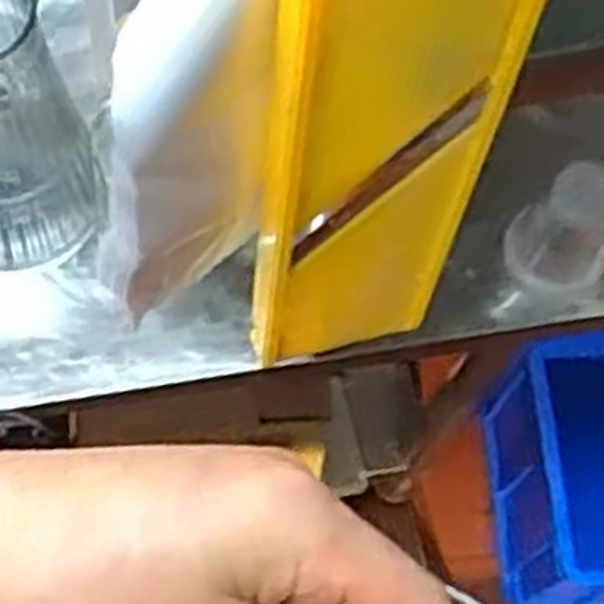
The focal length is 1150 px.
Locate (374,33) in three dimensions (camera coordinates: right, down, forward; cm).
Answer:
(2.7, -10.2, 45.4)

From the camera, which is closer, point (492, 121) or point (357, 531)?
point (357, 531)

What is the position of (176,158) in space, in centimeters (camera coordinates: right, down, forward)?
(-5.1, -5.8, 46.5)

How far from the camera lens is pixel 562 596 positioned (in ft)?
4.448

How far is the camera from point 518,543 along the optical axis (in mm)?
1373

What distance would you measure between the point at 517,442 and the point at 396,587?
3.650ft

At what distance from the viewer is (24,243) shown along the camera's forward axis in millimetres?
776

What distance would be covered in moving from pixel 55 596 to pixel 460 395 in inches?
36.29

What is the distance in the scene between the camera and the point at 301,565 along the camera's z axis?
29.5cm

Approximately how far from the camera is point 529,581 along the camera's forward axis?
134.6 cm

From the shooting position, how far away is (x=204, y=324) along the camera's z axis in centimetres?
79.2

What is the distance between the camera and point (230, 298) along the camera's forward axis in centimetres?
78.8

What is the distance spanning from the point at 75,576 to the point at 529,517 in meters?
1.149

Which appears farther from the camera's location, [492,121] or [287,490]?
[492,121]

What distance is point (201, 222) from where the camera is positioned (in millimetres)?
523

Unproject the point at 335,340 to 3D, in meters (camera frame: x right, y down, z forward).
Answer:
(0.019, 0.023, 0.687)

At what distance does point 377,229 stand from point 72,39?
0.395m

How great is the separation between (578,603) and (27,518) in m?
1.177

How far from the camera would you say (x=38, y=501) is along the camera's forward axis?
29.3 centimetres

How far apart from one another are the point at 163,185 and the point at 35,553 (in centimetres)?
22.0
